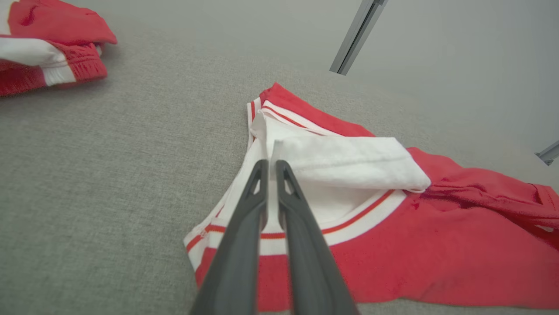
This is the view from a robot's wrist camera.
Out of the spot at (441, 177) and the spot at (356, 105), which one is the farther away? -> The spot at (356, 105)
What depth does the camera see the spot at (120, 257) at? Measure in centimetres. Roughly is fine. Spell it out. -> Twelve centimetres
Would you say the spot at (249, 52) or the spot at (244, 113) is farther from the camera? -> The spot at (249, 52)
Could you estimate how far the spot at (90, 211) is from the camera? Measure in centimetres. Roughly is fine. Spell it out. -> Thirteen centimetres
